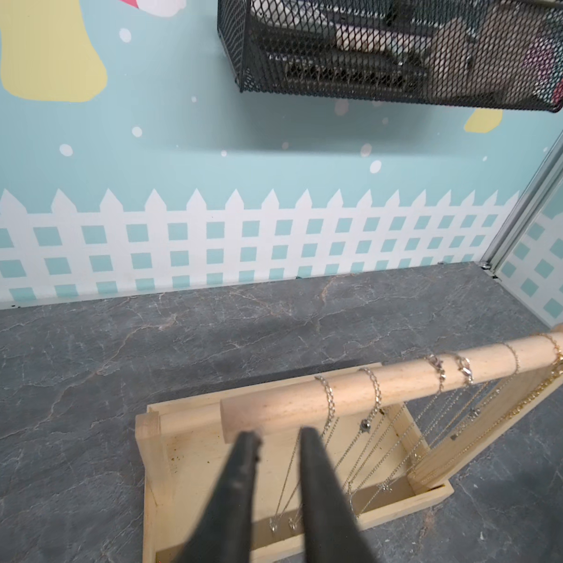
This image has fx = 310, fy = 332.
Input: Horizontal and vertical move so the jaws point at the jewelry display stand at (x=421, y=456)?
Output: 170mm right, 244mm down.
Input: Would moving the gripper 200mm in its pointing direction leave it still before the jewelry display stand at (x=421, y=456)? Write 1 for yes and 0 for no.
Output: 0
